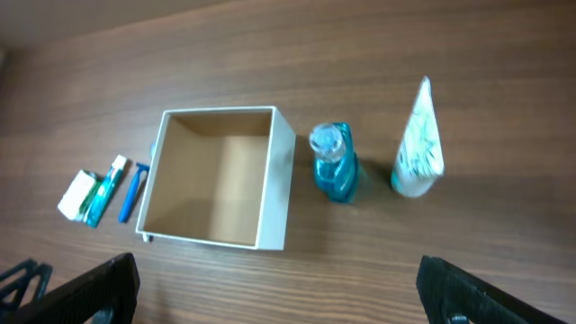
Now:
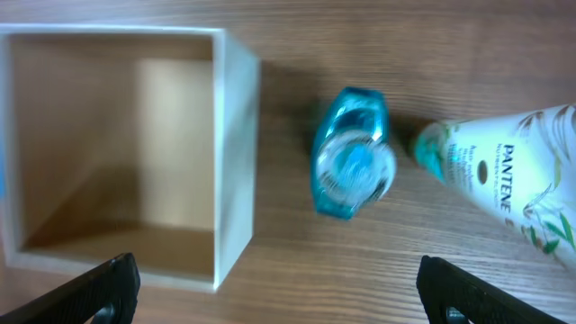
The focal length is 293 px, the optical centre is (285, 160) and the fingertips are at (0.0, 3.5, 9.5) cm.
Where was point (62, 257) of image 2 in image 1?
[164, 234]
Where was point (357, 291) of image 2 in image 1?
[363, 298]
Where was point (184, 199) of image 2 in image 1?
[240, 220]
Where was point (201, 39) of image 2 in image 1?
[265, 112]
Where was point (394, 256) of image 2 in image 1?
[389, 267]
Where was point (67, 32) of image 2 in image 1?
[197, 113]
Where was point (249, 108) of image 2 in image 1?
[288, 156]
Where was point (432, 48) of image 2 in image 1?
[398, 123]
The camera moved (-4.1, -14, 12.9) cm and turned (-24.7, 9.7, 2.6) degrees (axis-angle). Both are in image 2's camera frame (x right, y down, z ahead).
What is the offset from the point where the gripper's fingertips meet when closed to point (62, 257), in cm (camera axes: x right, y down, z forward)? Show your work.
Match in image 1: (164, 234)
Lens distortion: small
Corrected for the turn = (164, 234) rotated by (24.7, -9.7, -2.6) degrees = (104, 113)
Parallax in y = 113 - 257 = -144 px
Pixels from centre = 113 - 160 = -47 px
Depth = (focal length * move down - pixels from centre * move ahead) / parallax = (293 * (-14) - (-47) * 12.9) / (-144) = (-4102 - (-606.3)) / (-144) = -3495.7 / (-144) = 24.3 cm
Right of the camera ≈ -18.8 cm
Down from the camera ≈ 8.1 cm
From the fingertips = (right, down, depth) - fingertips = (-18.8, 8.1, 24.3) - (0.0, 3.5, 9.5) = (-18.8, 4.6, 14.8) cm
If I closed now, would that point be between the fingertips? no
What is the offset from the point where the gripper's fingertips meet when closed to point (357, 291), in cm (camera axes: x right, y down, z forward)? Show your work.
Match in image 1: (363, 298)
Lens distortion: small
Corrected for the turn = (363, 298) rotated by (24.7, -9.7, -2.6) degrees = (309, 159)
Parallax in y = 159 - 291 = -132 px
Pixels from centre = 159 - 160 = -1 px
Depth = (focal length * move down - pixels from centre * move ahead) / parallax = (293 * (-14) - (-1) * 12.9) / (-132) = (-4102 - (-12.9)) / (-132) = -4089.1 / (-132) = 31.0 cm
Right of the camera = (x - centre x) * depth / focal length = (357 - 285) * 31.0 / 293 = 7.6 cm
Down from the camera = (y - centre y) * depth / focal length = (291 - 160) * 31.0 / 293 = 13.9 cm
From the fingertips = (right, down, depth) - fingertips = (7.6, 13.9, 31.0) - (0.0, 3.5, 9.5) = (7.6, 10.4, 21.5) cm
If I closed now, would that point be between the fingertips? no
